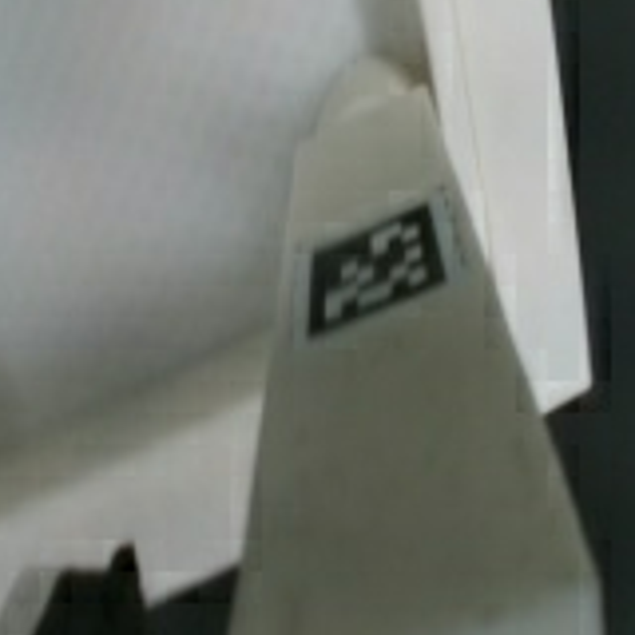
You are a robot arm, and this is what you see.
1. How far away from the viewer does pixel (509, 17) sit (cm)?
around 14 cm
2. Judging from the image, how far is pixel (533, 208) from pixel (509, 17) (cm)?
around 3 cm
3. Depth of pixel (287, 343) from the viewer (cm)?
around 9 cm
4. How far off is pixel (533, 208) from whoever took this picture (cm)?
around 15 cm
